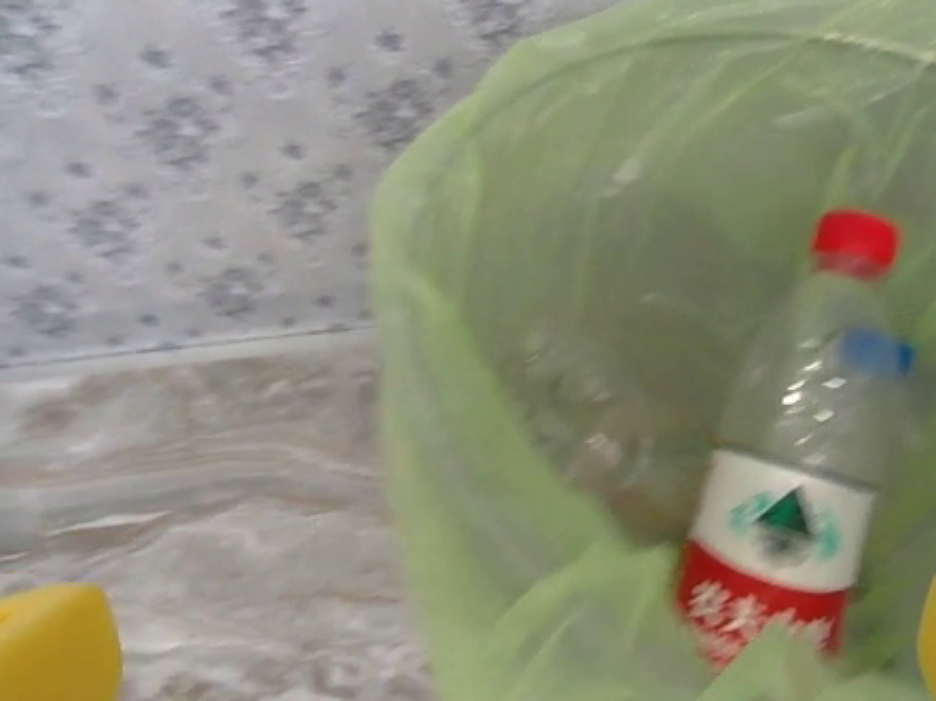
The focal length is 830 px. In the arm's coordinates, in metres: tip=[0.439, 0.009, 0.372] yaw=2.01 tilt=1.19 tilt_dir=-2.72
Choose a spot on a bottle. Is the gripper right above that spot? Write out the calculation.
Bottle: pixel (812, 439)
Where the gripper would land: below the image
Gap right in the image: about 0.111 m
Gap up in the image: about 0.127 m
Image right, in the arm's axes = (cos(yaw), sin(yaw)) = (cos(2.01), sin(2.01)) = (-0.425, 0.905)
Image up, in the arm's axes = (-sin(yaw), cos(yaw)) = (-0.905, -0.425)
Move = gap right * image right + gap up * image up = 0.111 * (-0.425, 0.905) + 0.127 * (-0.905, -0.425) = (-0.162, 0.046) m
New position = tip + move = (0.439, 0.009) + (-0.162, 0.046) = (0.277, 0.055) m
Length of the move = sqrt((-0.162)^2 + 0.046^2) = 0.168 m
Lined up (within 0.02 m)? 0.168 >= 0.02, so no
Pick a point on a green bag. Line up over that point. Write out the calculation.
Green bag: pixel (619, 202)
Where the gripper would land: below the image
Gap right in the image: about 0.049 m
Gap up in the image: about 0.229 m
Image right, in the arm's axes = (cos(yaw), sin(yaw)) = (cos(2.01), sin(2.01)) = (-0.425, 0.905)
Image up, in the arm's axes = (-sin(yaw), cos(yaw)) = (-0.905, -0.425)
Move = gap right * image right + gap up * image up = 0.049 * (-0.425, 0.905) + 0.229 * (-0.905, -0.425) = (-0.228, -0.053) m
New position = tip + move = (0.439, 0.009) + (-0.228, -0.053) = (0.211, -0.044) m
Length of the move = sqrt((-0.228)^2 + (-0.053)^2) = 0.234 m
Lined up before moving (within 0.02 m)? 0.234 >= 0.02, so no
